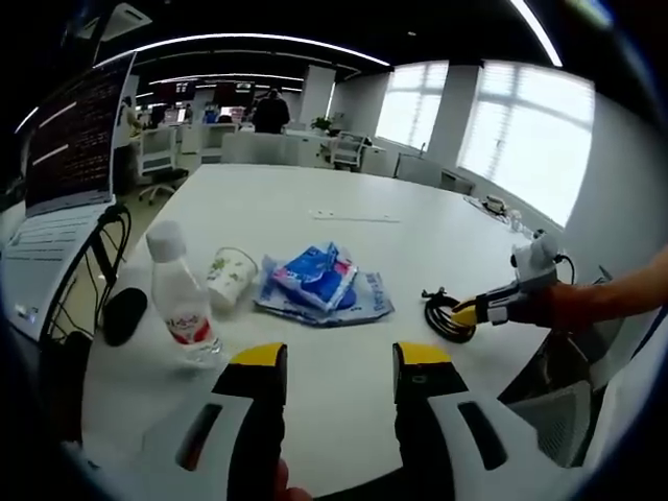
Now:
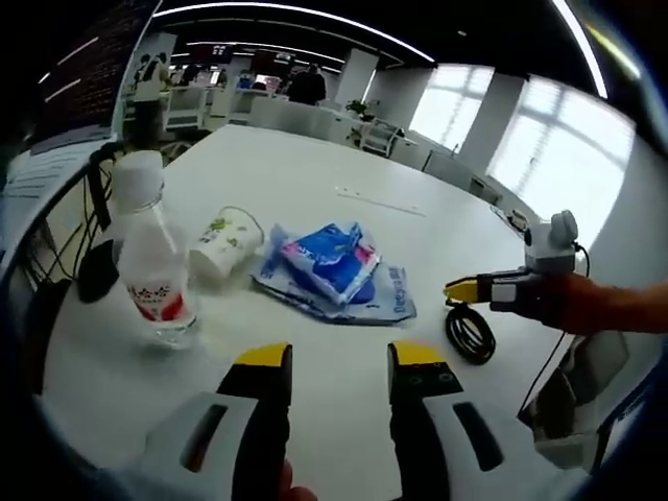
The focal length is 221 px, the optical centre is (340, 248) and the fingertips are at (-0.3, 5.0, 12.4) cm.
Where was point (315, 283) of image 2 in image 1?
[305, 298]
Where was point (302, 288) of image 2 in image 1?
[295, 304]
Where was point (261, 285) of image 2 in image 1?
[262, 307]
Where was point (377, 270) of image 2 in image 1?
[356, 279]
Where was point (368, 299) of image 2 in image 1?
[351, 303]
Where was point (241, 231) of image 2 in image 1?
[239, 266]
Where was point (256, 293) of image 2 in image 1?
[259, 314]
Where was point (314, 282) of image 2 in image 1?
[304, 297]
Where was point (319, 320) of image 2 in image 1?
[314, 327]
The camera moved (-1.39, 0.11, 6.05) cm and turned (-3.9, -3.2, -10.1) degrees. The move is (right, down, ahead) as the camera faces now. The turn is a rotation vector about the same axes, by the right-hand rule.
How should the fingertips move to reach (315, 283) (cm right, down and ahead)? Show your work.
Match in image 1: (305, 298)
Lens distortion: small
With the camera's turn undone = (305, 298) rotated by (3.9, 3.2, 10.1) degrees = (311, 276)
Parallax in y = 276 - 283 = -7 px, too small to triangulate
Depth by eye ≈ 25.2 cm
Right of the camera = (x - centre x) * depth / focal length = (315 - 340) * 25.2 / 221 = -2.9 cm
Down from the camera = (y - centre y) * depth / focal length = (283 - 248) * 25.2 / 221 = 4.0 cm
From the fingertips = (right, down, depth) - fingertips = (-2.9, 4.0, 25.2) - (-0.3, 5.0, 12.4) = (-2.6, -1.0, 12.8) cm
Would closing now pinch that exact spot? no
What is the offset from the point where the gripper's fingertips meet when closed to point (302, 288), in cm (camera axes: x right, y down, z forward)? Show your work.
Match in image 1: (295, 304)
Lens distortion: small
With the camera's turn undone = (295, 304) rotated by (3.9, 3.2, 10.1) degrees = (301, 280)
Parallax in y = 280 - 288 = -8 px, too small to triangulate
Depth by eye ≈ 25.7 cm
Right of the camera = (x - centre x) * depth / focal length = (302 - 340) * 25.7 / 221 = -4.4 cm
Down from the camera = (y - centre y) * depth / focal length = (288 - 248) * 25.7 / 221 = 4.7 cm
From the fingertips = (right, down, depth) - fingertips = (-4.4, 4.7, 25.7) - (-0.3, 5.0, 12.4) = (-4.1, -0.3, 13.3) cm
Would closing now pinch that exact spot? no
